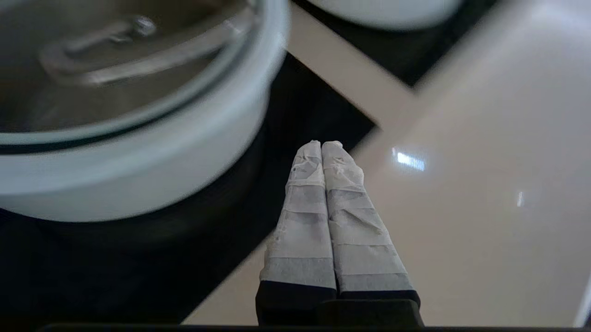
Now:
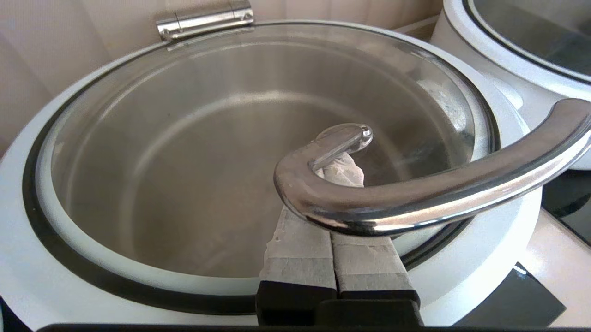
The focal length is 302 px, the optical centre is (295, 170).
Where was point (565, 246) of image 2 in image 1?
[389, 87]
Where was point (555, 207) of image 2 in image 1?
[384, 59]
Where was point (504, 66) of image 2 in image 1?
out of view
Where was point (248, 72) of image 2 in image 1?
out of view
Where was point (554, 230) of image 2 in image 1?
[382, 77]
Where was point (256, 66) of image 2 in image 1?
out of view
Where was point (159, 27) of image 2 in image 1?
out of view
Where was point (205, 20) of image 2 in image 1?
out of view
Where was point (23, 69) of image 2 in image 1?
out of view
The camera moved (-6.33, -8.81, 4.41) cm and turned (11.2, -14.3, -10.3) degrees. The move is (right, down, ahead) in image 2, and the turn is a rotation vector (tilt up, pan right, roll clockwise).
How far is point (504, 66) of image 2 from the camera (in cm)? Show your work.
Same point in image 1: out of view, so can't triangulate
Estimated depth ~ 32.6 cm
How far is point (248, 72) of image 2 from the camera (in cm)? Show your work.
Same point in image 1: out of view, so can't triangulate
Estimated depth ~ 34.4 cm
